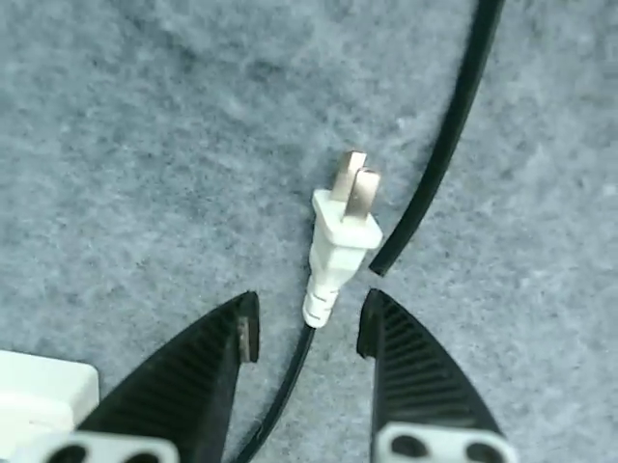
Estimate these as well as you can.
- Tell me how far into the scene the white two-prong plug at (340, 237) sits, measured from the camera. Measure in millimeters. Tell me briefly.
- The white two-prong plug at (340, 237) lies at roughly 126 millimeters from the camera.
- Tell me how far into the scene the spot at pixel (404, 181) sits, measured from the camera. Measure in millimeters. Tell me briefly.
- The spot at pixel (404, 181) lies at roughly 138 millimeters from the camera.
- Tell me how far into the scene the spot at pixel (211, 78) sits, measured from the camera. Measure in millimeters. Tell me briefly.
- The spot at pixel (211, 78) lies at roughly 130 millimeters from the camera.
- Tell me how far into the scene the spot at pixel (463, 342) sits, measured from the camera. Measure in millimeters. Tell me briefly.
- The spot at pixel (463, 342) lies at roughly 157 millimeters from the camera.
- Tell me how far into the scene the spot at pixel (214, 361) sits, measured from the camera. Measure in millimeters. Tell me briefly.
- The spot at pixel (214, 361) lies at roughly 99 millimeters from the camera.
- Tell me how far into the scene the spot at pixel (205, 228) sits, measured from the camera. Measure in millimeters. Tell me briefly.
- The spot at pixel (205, 228) lies at roughly 143 millimeters from the camera.
